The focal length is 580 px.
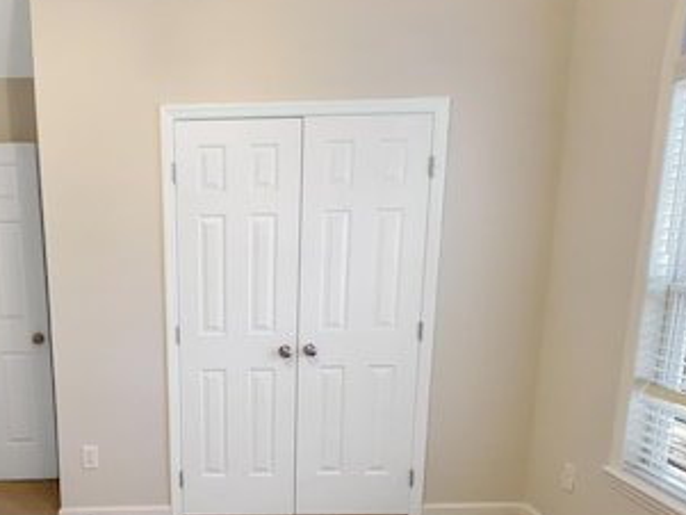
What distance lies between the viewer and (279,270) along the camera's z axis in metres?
2.89

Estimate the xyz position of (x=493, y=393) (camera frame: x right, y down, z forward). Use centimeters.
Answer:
(72, 72, 317)

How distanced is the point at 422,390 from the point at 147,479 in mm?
1503

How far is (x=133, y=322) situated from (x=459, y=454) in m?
1.83

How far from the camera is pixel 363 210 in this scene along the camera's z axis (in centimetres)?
298

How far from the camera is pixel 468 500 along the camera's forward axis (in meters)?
3.15

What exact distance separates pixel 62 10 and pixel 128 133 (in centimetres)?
60

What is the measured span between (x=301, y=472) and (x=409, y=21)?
7.22ft

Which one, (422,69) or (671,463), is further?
(422,69)

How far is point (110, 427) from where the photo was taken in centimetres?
268

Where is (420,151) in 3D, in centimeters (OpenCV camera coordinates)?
(30, -45, 303)

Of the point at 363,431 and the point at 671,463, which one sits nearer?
the point at 671,463

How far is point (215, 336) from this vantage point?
2.82 meters

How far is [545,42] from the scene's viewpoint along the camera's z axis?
3.15m

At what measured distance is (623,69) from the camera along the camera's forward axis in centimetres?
285

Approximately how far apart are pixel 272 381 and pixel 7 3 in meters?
2.35

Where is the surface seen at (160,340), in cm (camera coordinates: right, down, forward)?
(-91, 41, 274)

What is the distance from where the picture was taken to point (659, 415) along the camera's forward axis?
256 cm

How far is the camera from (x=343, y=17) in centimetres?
293

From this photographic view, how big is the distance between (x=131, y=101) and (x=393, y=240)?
141 centimetres
